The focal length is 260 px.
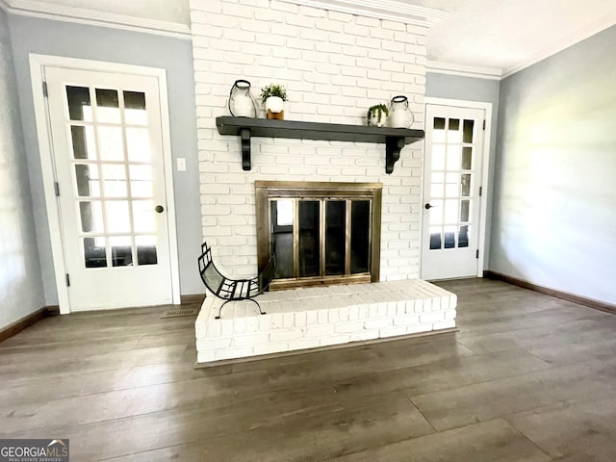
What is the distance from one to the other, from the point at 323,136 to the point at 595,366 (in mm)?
2199

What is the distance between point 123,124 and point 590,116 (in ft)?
13.2

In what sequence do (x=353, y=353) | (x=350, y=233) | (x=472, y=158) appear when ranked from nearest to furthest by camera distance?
1. (x=353, y=353)
2. (x=350, y=233)
3. (x=472, y=158)

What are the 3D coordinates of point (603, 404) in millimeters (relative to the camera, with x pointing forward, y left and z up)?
(1245, -1400, -822)

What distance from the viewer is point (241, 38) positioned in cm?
184

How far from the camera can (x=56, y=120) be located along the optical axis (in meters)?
2.12

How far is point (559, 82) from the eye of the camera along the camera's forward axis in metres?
2.50

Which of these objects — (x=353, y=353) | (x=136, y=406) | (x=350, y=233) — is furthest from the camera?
(x=350, y=233)

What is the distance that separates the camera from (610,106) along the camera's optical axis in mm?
2160

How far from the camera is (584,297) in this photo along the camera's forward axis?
7.83ft

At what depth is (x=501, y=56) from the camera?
2.68 metres

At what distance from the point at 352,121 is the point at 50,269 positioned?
2779 millimetres

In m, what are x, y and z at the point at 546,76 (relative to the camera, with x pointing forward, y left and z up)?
(2.61, -2.36, 1.53)

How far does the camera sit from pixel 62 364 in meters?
1.57

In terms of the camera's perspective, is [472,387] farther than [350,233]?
No

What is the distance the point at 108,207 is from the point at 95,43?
1299 mm

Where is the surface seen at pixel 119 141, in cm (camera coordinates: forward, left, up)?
(223, 160, 76)

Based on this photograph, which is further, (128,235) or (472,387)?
(128,235)

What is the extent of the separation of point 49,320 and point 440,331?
120 inches

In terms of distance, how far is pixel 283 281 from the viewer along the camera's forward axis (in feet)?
6.79

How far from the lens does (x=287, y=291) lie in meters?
2.03

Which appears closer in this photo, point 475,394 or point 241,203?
point 475,394

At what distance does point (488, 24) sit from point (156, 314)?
367 cm
